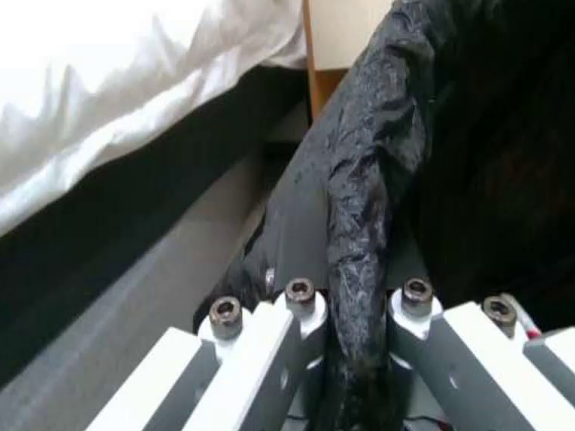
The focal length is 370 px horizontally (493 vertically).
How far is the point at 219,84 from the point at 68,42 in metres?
0.225

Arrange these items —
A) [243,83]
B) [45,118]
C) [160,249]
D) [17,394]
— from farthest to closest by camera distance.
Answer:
[243,83]
[160,249]
[17,394]
[45,118]

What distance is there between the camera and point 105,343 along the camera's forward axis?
1.432 feet

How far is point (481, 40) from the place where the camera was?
164 millimetres

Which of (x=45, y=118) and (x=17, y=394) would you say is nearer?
(x=45, y=118)

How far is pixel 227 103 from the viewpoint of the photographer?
0.606 metres

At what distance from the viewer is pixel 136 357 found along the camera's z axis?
489 mm

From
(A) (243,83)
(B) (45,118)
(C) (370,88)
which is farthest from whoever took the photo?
(A) (243,83)

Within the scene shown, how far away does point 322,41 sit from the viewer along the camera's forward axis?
70.7 cm

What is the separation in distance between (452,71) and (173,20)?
1.155 ft

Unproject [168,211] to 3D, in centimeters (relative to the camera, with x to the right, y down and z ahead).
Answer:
(-16.7, -0.4, 53.3)

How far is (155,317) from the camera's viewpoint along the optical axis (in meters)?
0.528

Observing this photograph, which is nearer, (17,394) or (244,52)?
(17,394)

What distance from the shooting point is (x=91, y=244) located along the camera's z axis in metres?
0.418

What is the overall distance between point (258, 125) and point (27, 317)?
459mm

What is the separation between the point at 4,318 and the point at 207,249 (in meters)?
0.357

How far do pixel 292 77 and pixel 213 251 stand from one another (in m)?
0.341

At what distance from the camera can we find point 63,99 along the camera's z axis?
1.047 ft

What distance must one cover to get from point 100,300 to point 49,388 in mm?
85

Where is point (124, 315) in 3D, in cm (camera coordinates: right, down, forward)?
(-19.7, 9.1, 46.3)

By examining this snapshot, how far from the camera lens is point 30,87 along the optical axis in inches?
11.59

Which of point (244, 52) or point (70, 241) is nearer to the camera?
point (70, 241)

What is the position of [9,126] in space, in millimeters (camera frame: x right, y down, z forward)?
(-206, -50, 283)
